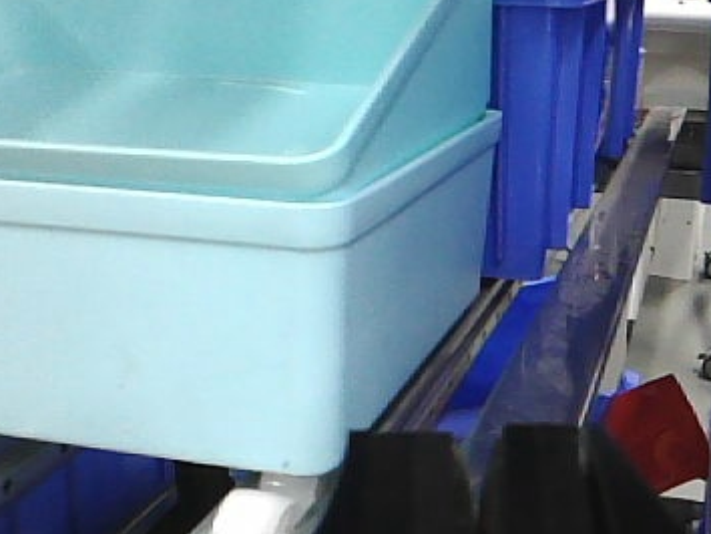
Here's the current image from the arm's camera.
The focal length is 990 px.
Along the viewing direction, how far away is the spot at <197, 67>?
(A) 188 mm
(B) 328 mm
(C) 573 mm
C
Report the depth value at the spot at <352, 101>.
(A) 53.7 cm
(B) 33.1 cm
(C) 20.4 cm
A
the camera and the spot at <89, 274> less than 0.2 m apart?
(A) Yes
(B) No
B
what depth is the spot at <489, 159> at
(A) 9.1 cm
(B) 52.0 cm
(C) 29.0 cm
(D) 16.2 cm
B
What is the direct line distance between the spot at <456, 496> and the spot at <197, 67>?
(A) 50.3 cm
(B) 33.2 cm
A
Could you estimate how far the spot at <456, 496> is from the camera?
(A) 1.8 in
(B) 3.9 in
B
